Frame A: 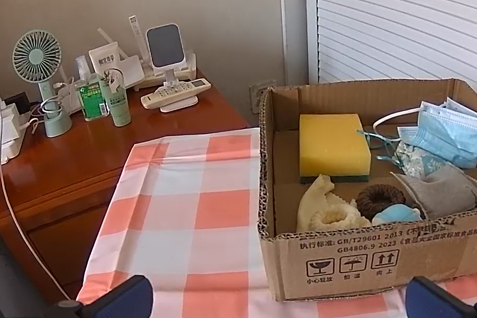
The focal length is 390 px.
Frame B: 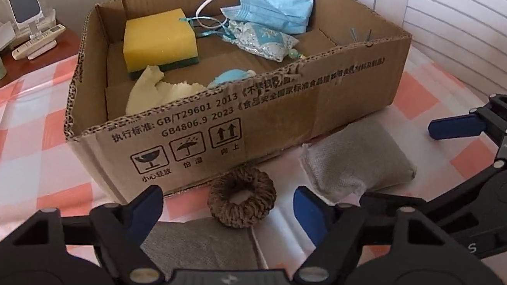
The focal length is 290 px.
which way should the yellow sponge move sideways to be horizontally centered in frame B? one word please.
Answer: right
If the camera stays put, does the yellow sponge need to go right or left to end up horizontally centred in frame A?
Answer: left
